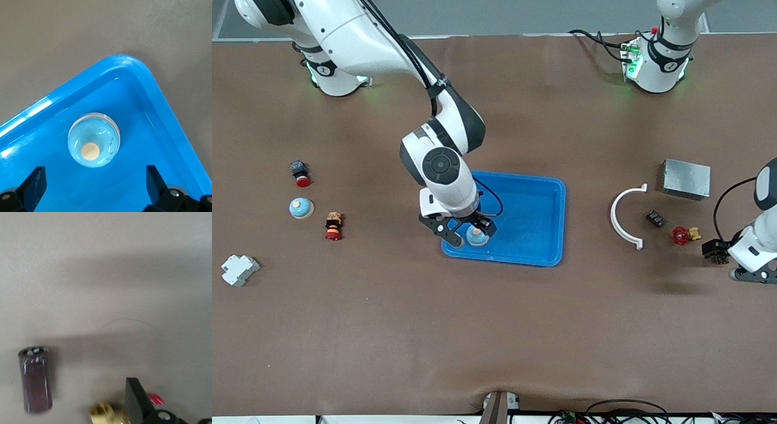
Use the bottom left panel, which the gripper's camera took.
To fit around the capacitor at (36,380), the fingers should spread 1 inch.
